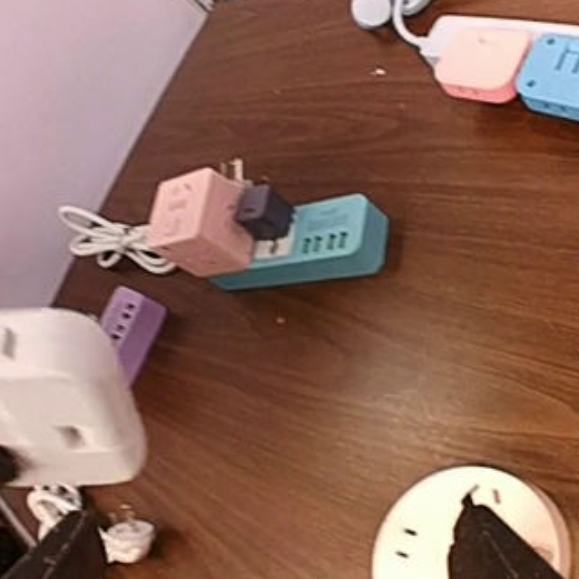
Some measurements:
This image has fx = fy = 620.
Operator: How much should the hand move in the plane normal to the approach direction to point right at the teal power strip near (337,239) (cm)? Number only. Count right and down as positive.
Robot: [4.6, 9.8]
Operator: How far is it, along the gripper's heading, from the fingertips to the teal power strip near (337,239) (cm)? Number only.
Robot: 32.1
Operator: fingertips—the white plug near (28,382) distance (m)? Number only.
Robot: 0.060
